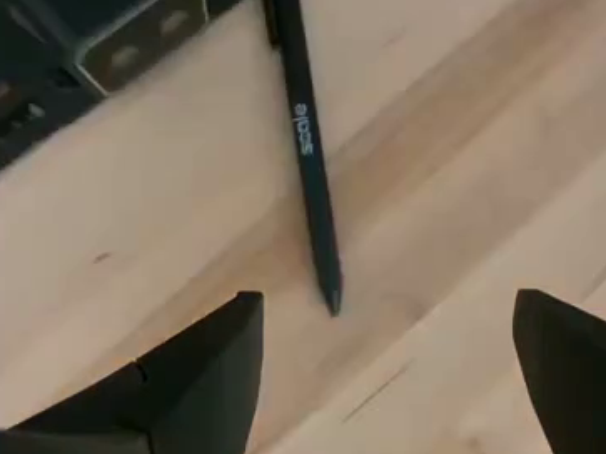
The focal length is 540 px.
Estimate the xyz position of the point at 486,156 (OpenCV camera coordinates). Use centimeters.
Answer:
(7.4, -2.9, 21.4)

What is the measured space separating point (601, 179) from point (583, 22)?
6.6 cm

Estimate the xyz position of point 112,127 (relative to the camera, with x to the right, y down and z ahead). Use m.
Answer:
(-0.064, -0.034, 0.190)

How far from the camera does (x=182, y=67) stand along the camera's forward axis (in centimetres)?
19.2

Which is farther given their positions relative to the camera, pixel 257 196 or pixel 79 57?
pixel 257 196

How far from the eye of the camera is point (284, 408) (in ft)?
0.680

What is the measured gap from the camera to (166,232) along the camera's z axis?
0.196 meters

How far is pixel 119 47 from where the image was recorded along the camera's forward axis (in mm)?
151

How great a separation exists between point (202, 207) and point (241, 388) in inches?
4.55

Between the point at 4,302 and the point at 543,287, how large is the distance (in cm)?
20.4

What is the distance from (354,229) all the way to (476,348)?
7.2 centimetres

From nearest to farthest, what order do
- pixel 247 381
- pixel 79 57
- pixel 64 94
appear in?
pixel 247 381 → pixel 79 57 → pixel 64 94

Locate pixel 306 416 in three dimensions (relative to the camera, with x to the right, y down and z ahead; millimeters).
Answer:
(2, 73, 209)

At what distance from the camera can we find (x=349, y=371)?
0.691ft

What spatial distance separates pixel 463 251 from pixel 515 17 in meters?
0.096

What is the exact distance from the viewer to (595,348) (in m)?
0.075

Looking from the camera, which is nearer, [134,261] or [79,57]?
[79,57]

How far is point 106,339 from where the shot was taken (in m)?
0.195

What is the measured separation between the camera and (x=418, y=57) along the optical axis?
0.206 meters

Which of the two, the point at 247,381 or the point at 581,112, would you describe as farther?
the point at 581,112

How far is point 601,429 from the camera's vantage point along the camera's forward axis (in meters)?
0.074

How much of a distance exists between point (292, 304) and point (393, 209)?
0.173 ft

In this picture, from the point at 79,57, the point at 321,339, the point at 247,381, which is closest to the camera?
the point at 247,381
